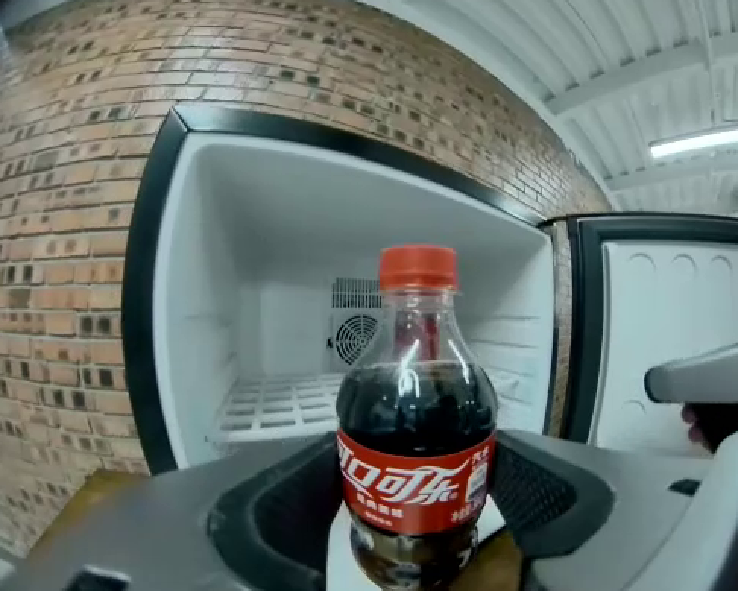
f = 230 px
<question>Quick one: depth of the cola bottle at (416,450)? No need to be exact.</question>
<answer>5 cm</answer>
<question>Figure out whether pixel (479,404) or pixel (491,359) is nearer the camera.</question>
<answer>pixel (479,404)</answer>
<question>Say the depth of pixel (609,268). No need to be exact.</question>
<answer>17 cm</answer>
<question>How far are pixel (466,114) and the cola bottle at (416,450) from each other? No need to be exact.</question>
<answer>113 cm</answer>
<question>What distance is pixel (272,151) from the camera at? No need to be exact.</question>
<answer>13 cm</answer>
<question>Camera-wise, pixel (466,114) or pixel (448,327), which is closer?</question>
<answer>pixel (448,327)</answer>
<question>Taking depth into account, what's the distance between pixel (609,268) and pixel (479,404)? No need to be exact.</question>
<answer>27 cm</answer>
